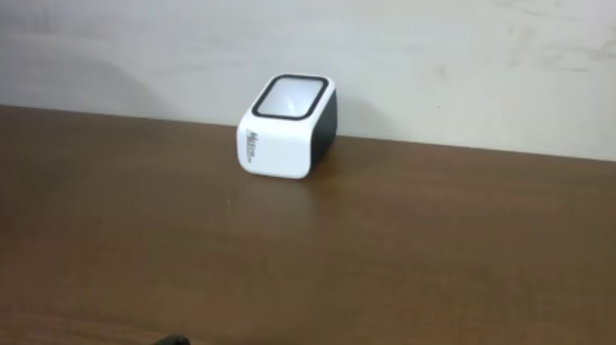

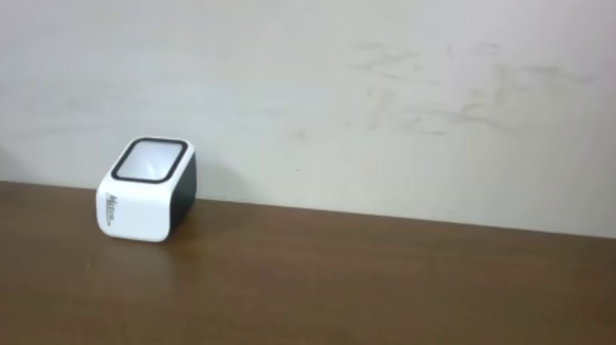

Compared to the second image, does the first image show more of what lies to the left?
yes
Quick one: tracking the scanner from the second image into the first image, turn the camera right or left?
right
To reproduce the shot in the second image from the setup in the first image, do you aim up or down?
up
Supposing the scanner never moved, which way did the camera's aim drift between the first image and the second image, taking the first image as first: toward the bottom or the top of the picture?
the top
